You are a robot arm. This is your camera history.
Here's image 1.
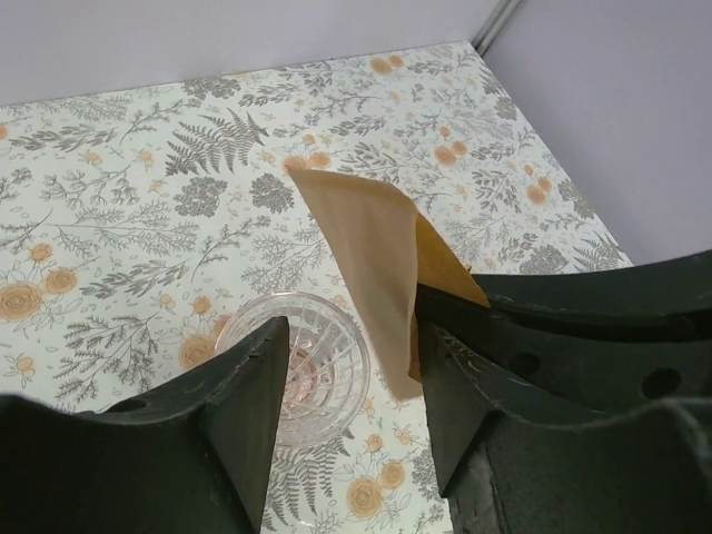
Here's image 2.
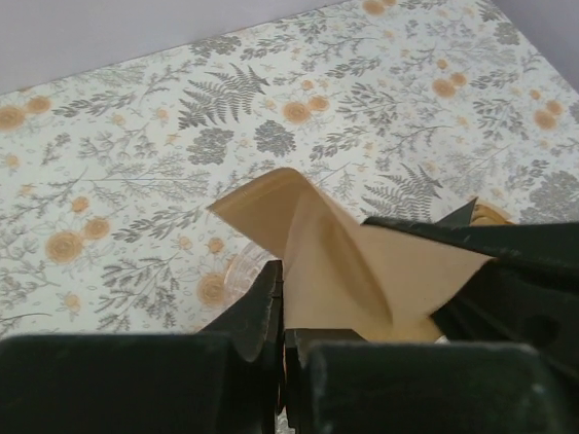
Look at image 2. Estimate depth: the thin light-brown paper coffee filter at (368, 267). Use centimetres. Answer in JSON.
{"answer_cm": 12.7}
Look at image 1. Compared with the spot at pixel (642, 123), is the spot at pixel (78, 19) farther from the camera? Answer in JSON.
{"answer": false}
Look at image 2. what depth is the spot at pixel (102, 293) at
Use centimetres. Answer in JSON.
{"answer_cm": 45.0}
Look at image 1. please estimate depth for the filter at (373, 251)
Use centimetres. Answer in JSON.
{"answer_cm": 13.7}
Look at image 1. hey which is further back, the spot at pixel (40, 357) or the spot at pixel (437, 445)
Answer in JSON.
{"answer": "spot at pixel (40, 357)"}
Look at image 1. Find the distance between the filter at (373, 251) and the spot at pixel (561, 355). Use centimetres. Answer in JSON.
{"answer_cm": 6.1}
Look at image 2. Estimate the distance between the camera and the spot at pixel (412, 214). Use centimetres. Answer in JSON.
{"answer_cm": 55.9}
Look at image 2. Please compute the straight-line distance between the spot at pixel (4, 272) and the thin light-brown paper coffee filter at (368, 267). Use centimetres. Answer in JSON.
{"answer_cm": 46.8}
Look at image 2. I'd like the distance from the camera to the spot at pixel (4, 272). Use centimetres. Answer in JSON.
{"answer_cm": 44.2}
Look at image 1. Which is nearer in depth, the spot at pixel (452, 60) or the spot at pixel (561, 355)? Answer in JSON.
{"answer": "spot at pixel (561, 355)"}
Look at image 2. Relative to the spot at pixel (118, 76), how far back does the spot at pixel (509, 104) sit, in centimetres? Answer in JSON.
{"answer_cm": 10.6}
